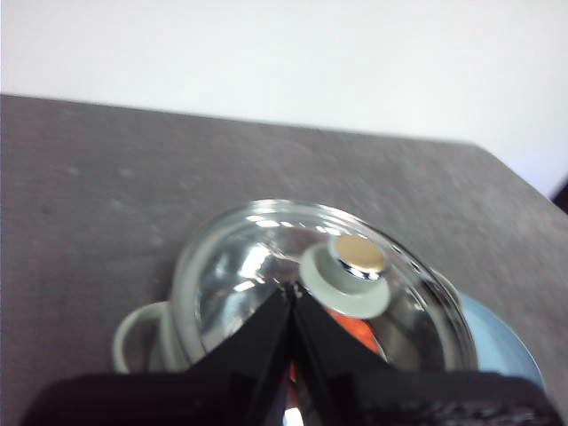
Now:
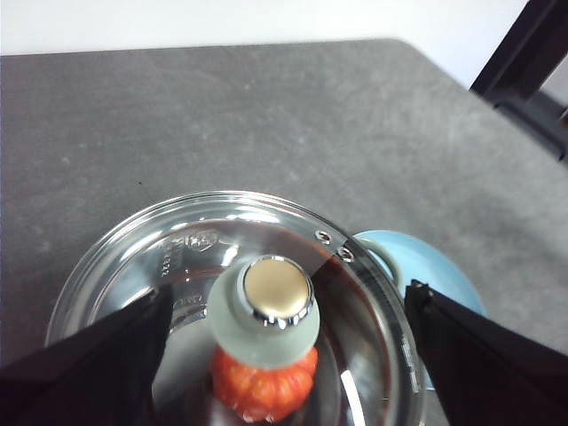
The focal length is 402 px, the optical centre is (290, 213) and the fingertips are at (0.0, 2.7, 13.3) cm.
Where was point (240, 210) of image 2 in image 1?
[327, 225]
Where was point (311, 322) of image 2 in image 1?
[381, 294]
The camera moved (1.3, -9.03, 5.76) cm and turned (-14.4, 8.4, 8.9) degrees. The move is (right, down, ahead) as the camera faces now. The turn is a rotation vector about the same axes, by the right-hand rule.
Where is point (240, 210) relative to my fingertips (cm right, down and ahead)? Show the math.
Match in image 1: (327, 225)
Lens distortion: small
With the camera's turn undone = (327, 225) rotated by (14.4, -8.4, -8.9) degrees = (261, 121)
Shift in y = 121 − 210 = -89 px
Pixels from centre = 121 − 213 = -92 px
Depth = (focal length × move down − pixels from centre × move ahead) ÷ shift = (402 × (-9.03) − (-92) × 5.76) ÷ (-89) = (-3630.06 − (-529.92)) ÷ (-89) = -3100.14 ÷ (-89) = 34.8 cm
Right of the camera = (x − centre x) × depth ÷ focal length = (240 − 290) × 34.8 ÷ 402 = -4.3 cm
Down from the camera = (y − centre y) × depth ÷ focal length = (210 − 213) × 34.8 ÷ 402 = -0.3 cm
From the fingertips = (right, down, depth) − fingertips = (-4.3, -0.3, 34.8) − (0.0, 2.7, 13.3) = (-4.3, -3.0, 21.5) cm
Between the fingers? no
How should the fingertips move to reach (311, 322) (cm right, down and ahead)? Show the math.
Match in image 1: (381, 294)
Lens distortion: small
With the camera's turn undone = (381, 294) rotated by (14.4, -8.4, -8.9) degrees = (323, 181)
Shift in y = 181 − 322 = -141 px
Pixels from centre = 181 − 213 = -32 px
Depth = (focal length × move down − pixels from centre × move ahead) ÷ shift = (402 × (-9.03) − (-32) × 5.76) ÷ (-141) = (-3630.06 − (-184.32)) ÷ (-141) = -3445.74 ÷ (-141) = 24.4 cm
Right of the camera = (x − centre x) × depth ÷ focal length = (311 − 290) × 24.4 ÷ 402 = 1.3 cm
Down from the camera = (y − centre y) × depth ÷ focal length = (322 − 213) × 24.4 ÷ 402 = 6.6 cm
From the fingertips = (right, down, depth) − fingertips = (1.3, 6.6, 24.4) − (0.0, 2.7, 13.3) = (1.3, 3.9, 11.1) cm
Between the fingers? no
